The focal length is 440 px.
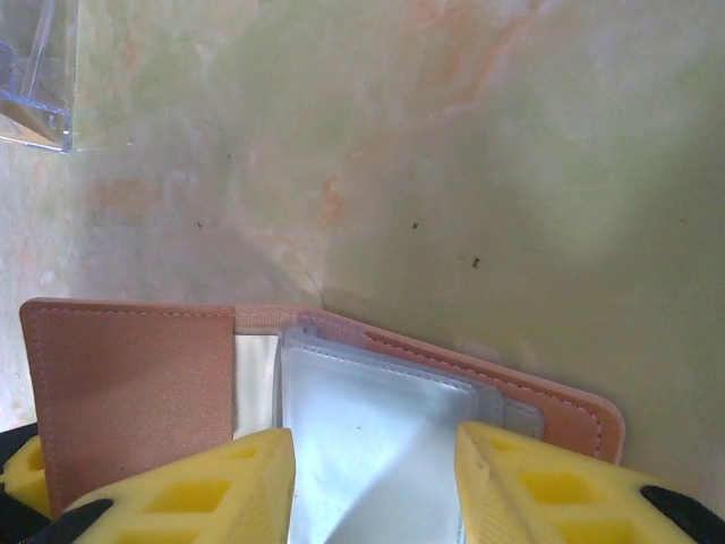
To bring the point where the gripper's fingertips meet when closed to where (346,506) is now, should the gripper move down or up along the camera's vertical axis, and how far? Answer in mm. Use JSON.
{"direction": "down", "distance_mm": 22}

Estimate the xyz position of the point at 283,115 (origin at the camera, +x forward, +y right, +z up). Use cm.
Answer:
(12.4, -2.3, 4.5)

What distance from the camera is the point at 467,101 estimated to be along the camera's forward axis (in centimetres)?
9.0

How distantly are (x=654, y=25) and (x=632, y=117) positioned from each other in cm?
1.4

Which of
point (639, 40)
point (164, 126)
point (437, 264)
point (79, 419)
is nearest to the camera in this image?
point (639, 40)

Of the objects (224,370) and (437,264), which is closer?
(437,264)

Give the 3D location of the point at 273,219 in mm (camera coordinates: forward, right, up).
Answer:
(133, -28, 16)

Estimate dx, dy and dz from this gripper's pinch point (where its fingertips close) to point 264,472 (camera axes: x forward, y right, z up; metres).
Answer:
(-0.021, -0.018, 0.004)

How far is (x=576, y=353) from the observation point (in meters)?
0.084

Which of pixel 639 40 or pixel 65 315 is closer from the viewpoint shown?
pixel 639 40

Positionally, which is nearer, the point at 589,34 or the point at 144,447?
the point at 589,34

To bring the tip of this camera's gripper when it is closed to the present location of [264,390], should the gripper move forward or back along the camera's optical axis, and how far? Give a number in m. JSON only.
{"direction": "forward", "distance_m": 0.029}

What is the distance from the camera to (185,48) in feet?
0.492

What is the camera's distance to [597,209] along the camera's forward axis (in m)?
0.078

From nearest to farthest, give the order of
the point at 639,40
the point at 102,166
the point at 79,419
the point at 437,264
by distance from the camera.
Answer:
the point at 639,40 → the point at 437,264 → the point at 79,419 → the point at 102,166

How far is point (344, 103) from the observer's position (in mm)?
110

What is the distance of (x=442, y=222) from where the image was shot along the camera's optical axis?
98mm

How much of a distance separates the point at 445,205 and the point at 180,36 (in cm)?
11.8

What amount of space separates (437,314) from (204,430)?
0.076 meters

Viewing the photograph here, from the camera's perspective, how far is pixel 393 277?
0.108 m

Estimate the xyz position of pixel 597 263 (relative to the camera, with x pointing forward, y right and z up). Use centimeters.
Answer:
(8.0, 4.2, 0.2)

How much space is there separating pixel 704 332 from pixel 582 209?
0.091 ft

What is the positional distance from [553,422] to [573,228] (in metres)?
0.037

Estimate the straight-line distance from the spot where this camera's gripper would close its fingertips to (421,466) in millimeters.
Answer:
15

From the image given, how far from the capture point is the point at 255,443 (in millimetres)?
82

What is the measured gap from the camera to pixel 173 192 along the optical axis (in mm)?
167

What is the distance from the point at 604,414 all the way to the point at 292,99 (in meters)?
0.106
